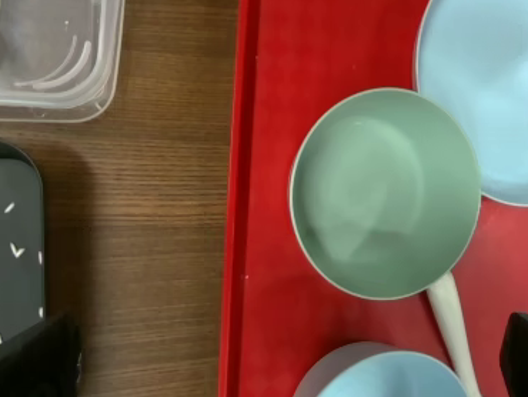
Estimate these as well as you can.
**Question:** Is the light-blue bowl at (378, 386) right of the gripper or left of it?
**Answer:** right

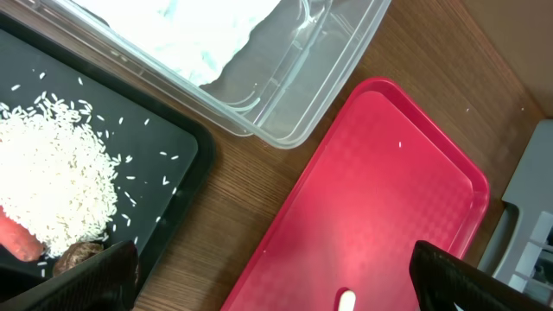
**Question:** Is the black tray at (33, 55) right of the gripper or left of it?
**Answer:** left

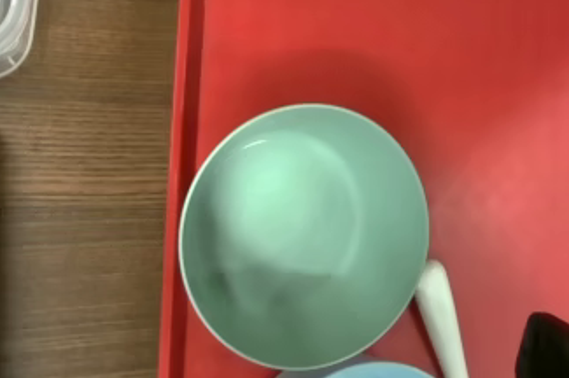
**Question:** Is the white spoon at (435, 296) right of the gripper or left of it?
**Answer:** right

